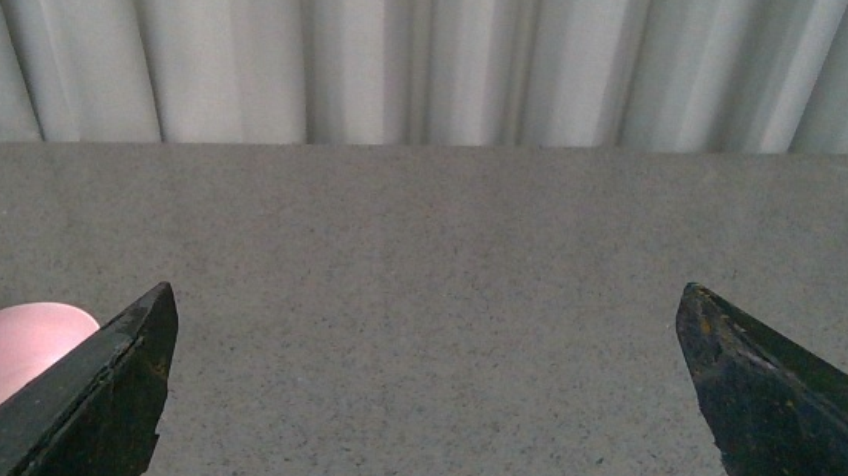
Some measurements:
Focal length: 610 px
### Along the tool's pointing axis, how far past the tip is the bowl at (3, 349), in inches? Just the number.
9.2

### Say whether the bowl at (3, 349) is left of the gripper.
Yes

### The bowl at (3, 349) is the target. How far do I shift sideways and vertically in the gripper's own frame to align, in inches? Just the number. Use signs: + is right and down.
-10.6, 10.5

